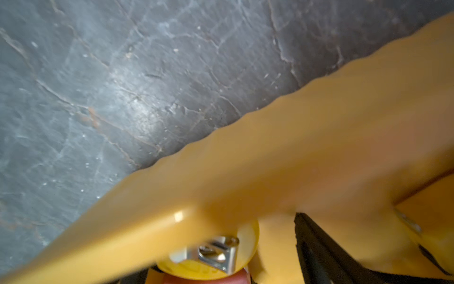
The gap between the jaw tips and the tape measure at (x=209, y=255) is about 2 cm.
